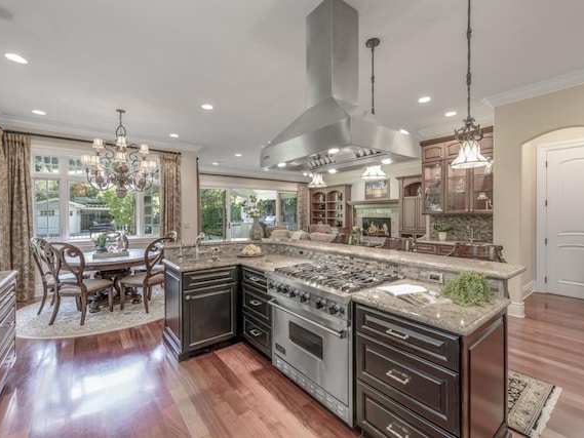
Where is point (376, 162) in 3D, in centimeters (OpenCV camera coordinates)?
(67, -45, 222)

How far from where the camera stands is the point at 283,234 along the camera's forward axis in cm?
590

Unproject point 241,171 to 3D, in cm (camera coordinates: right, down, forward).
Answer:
(-164, -156, 940)

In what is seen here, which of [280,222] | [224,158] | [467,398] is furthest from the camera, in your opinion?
[280,222]

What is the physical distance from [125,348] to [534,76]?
5.49 metres

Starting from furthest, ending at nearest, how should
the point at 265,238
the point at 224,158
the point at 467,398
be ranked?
the point at 224,158 > the point at 265,238 > the point at 467,398

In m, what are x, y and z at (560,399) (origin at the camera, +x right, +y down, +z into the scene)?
(2.05, 1.37, 2.07)

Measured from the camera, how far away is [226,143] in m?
6.30

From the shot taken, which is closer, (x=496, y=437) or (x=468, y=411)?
(x=468, y=411)

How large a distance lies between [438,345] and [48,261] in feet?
15.3

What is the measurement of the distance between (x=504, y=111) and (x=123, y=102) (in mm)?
5245

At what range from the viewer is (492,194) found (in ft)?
14.6

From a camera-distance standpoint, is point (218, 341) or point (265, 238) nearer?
point (218, 341)

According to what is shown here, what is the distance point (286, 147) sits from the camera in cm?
212

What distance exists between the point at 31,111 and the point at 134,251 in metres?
2.56

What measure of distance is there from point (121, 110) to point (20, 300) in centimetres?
354

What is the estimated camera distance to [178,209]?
6.24 m

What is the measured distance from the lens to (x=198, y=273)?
2836 mm

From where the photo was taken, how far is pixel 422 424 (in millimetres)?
1473

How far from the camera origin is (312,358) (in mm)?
2138

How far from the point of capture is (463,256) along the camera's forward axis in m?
2.66

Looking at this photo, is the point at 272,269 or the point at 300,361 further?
the point at 272,269

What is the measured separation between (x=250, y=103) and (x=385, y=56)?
197 cm
